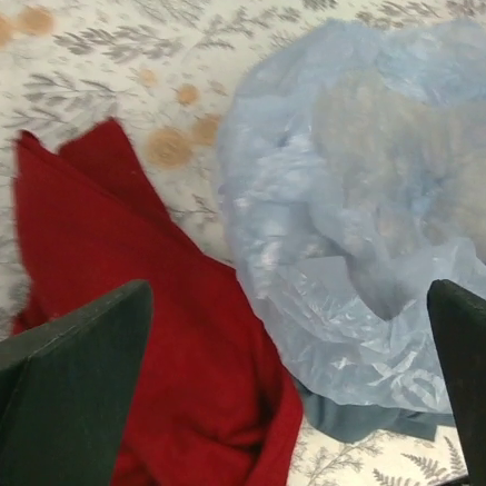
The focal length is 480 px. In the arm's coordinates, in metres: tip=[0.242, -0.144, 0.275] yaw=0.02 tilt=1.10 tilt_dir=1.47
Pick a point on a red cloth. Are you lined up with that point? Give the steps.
Red cloth: at (99, 241)
Going straight down, the gripper lands at: (223, 311)
Gap right in the image ≈ -0.092 m
Gap up in the image ≈ 0.047 m
Image right, in the arm's axes = (cos(yaw), sin(yaw)) = (cos(0.02), sin(0.02)) = (1.000, 0.020)
Image up, in the arm's axes = (-sin(yaw), cos(yaw)) = (-0.020, 1.000)
Move = gap right × image right + gap up × image up = -0.092 × (1.000, 0.020) + 0.047 × (-0.020, 1.000) = (-0.093, 0.045) m
New position = tip + move = (0.242, -0.144) + (-0.093, 0.045) = (0.149, -0.099) m
Distance to move = √((-0.093)² + 0.045²) = 0.103 m
Lined up (within 0.02 m)? 0.103 ≥ 0.02, so no
